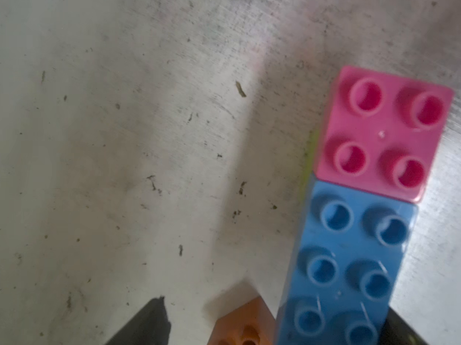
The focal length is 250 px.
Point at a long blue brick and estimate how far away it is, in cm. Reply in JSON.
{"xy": [346, 277], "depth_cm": 7.7}
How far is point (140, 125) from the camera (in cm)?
13.6
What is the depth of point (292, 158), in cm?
13.1
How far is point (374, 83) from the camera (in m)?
0.069
